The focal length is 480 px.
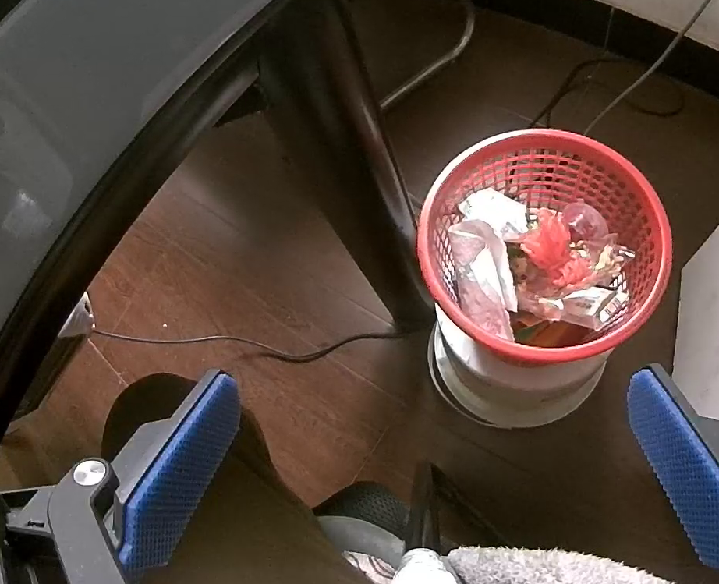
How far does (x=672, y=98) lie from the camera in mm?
833

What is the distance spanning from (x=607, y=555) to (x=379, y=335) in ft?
1.779

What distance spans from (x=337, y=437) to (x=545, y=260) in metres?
0.534

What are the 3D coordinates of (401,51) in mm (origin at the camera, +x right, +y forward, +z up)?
(86, 1035, 567)

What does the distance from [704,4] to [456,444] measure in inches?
37.16

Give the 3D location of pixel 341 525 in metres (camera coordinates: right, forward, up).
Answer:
(-0.016, 0.287, -0.152)

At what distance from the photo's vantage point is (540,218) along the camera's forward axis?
1.260 feet

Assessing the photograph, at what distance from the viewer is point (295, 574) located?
23.2 cm

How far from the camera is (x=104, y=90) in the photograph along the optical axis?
161mm

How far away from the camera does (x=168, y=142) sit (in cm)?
22.1

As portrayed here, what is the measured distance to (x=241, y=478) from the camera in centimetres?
29.9

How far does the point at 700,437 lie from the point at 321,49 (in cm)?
28.5

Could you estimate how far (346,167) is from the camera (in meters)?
0.394

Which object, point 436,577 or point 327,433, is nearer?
point 436,577

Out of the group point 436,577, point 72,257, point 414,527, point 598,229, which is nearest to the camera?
point 436,577

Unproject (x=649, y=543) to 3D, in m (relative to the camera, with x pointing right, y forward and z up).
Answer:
(0.443, 0.598, -0.427)

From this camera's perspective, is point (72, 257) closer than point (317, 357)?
Yes

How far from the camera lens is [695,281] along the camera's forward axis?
2.047 feet

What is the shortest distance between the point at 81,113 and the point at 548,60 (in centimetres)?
105.0

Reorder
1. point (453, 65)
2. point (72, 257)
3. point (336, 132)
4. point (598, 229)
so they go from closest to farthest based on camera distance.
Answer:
point (72, 257) → point (336, 132) → point (598, 229) → point (453, 65)

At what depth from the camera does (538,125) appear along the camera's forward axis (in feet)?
2.915

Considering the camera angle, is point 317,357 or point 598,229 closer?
point 598,229

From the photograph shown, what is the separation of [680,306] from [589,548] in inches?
17.12
